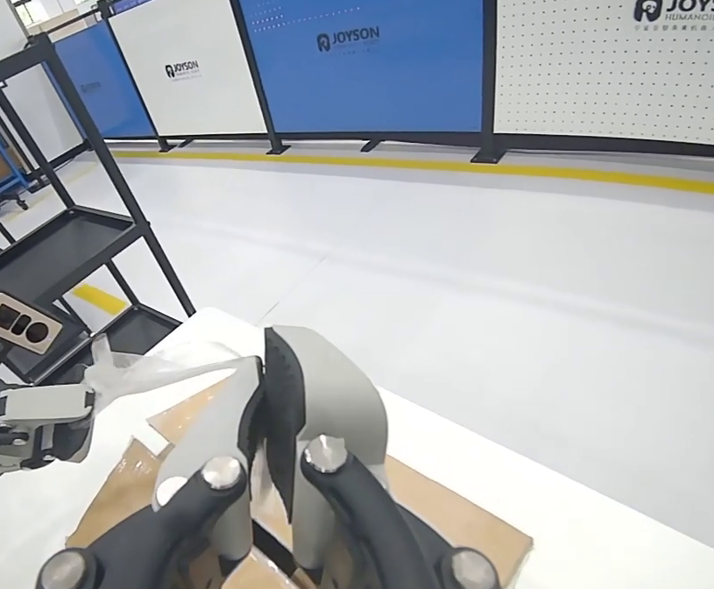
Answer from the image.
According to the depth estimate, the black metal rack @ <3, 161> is 2.78m from the camera.
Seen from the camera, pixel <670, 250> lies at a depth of 1.58m.
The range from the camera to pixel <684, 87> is 1.81m.
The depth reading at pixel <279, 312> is 1.58m.
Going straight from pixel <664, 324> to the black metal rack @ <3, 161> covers 3.90m.
